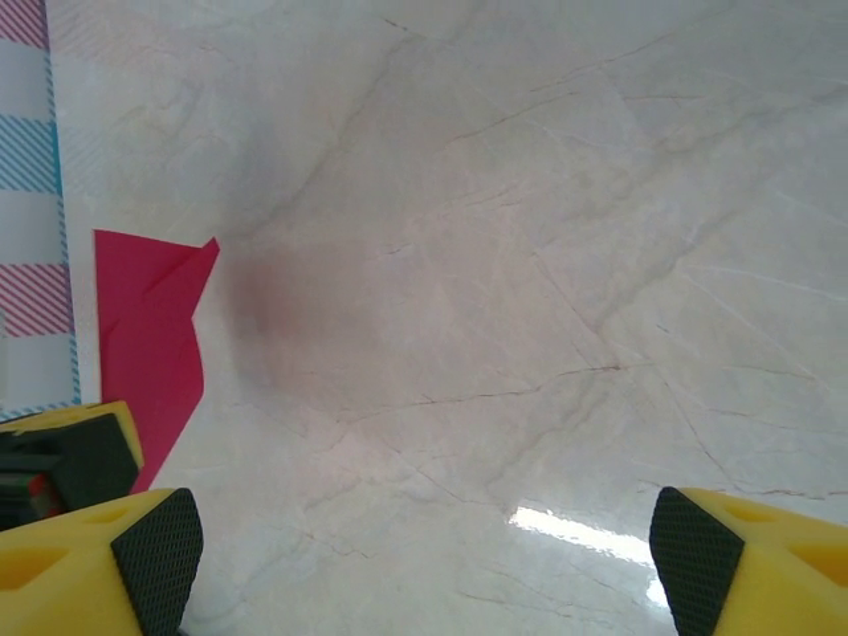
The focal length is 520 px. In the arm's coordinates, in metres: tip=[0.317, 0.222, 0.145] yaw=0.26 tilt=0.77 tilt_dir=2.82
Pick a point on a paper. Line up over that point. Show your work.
Paper: pixel (151, 281)
Going straight down, the gripper lands at: (648, 391)
Gap right in the picture: about -0.259 m
Gap up in the picture: about 0.046 m
Picture right, in the arm's axes = (cos(yaw), sin(yaw)) = (cos(0.26), sin(0.26)) = (0.966, 0.257)
Picture up, in the arm's axes = (-sin(yaw), cos(yaw)) = (-0.257, 0.966)
Move = gap right * picture right + gap up * picture up = -0.259 * (0.966, 0.257) + 0.046 * (-0.257, 0.966) = (-0.262, -0.022) m
Target = tip + move = (0.317, 0.222) + (-0.262, -0.022) = (0.055, 0.200) m
Distance to move = sqrt((-0.262)^2 + (-0.022)^2) = 0.263 m
Lined up before the move (within 0.02 m)? 0.263 >= 0.02, so no
